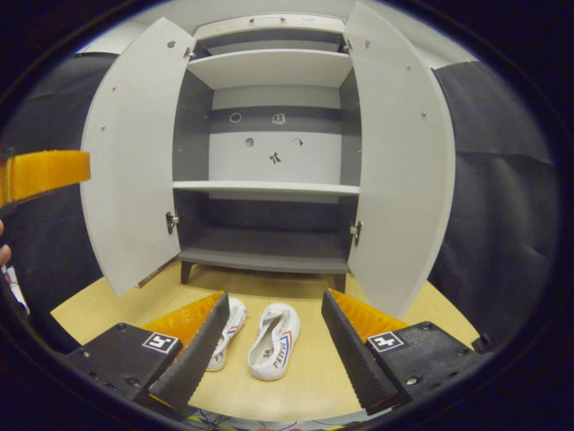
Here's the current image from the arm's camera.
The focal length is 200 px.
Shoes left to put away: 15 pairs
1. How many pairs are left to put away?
There are 15 pairs left to put away.
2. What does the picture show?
A robot gripper's view of an open, empty-looking cabinet with a pair of white shoes in front of it.
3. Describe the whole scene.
A white and grey cabinet stands with both doors wide open, showing its shelves. A pair of white shoes sits on a light wood-coloured surface in front of it, between the gripper's black and orange fingers. Dark fabric hangs on both sides.
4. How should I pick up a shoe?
Grip it gently by the sides.
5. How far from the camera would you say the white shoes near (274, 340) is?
10.8in.
